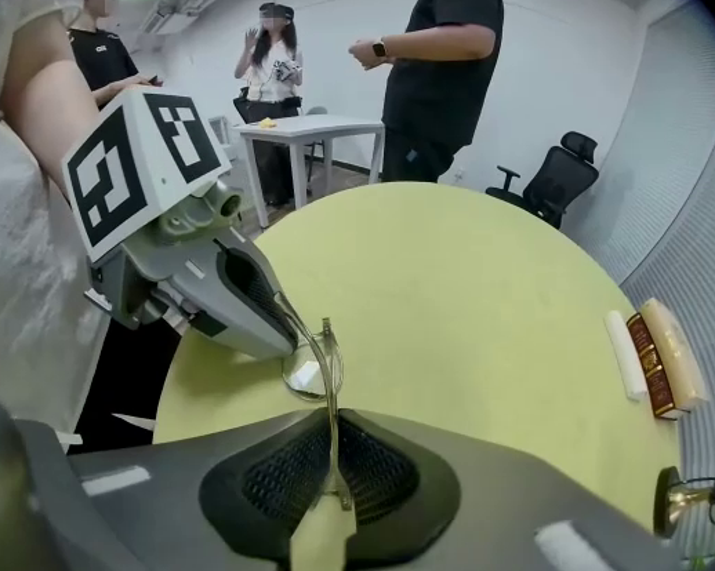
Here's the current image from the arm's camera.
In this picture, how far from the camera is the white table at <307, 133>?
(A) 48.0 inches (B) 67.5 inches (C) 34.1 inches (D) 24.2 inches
C
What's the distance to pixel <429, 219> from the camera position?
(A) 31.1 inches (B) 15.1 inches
B
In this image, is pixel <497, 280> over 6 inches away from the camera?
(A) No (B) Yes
B
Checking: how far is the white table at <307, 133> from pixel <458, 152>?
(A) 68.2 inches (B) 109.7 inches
A
